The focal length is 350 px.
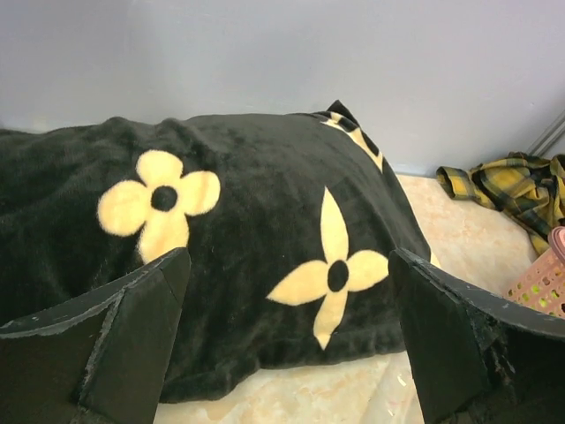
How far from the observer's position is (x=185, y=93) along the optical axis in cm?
61.2

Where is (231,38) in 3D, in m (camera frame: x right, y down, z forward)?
(-0.090, -0.284, 0.560)

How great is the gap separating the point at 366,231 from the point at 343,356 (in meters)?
0.152

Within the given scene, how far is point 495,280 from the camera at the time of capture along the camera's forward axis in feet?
2.150

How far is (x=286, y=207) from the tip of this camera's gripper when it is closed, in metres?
0.192

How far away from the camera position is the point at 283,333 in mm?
363

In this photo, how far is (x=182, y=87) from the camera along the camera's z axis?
0.604 meters

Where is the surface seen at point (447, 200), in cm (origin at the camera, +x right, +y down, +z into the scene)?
(37.4, -2.7, 80.3)

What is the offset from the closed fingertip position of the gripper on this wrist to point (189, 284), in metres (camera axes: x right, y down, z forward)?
(-0.081, 0.040, 0.134)

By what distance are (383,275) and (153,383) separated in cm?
33.1

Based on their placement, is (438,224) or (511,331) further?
(438,224)

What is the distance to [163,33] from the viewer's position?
534 mm

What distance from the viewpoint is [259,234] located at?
31.6cm

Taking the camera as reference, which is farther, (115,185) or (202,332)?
(202,332)

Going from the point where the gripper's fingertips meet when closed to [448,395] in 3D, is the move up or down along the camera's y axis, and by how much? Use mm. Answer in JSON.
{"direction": "down", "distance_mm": 31}

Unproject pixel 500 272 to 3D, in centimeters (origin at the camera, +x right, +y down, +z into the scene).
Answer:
(42.1, 11.9, 67.6)

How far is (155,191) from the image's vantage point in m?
0.288

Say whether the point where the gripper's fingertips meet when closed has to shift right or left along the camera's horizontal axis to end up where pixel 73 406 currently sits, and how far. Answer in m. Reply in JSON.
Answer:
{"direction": "left", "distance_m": 0.047}

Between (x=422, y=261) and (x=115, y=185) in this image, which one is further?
(x=115, y=185)

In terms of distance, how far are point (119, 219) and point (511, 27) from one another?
2.479ft

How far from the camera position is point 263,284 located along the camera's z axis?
0.319 meters

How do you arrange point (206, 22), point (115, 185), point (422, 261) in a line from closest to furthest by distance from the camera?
point (422, 261) → point (115, 185) → point (206, 22)

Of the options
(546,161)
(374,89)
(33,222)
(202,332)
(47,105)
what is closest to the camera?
(33,222)

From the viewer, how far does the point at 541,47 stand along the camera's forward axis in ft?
2.244

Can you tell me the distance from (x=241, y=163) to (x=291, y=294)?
0.138 m

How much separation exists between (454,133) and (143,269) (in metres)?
0.840

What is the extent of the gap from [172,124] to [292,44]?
32.4 centimetres
